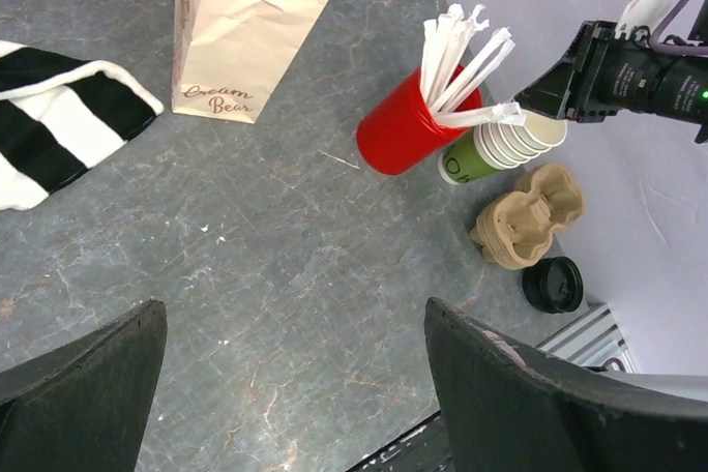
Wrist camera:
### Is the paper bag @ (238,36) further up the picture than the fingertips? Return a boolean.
true

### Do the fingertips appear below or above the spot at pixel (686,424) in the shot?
above

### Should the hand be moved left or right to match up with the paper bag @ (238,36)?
left

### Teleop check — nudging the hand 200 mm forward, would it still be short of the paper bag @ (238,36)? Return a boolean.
true

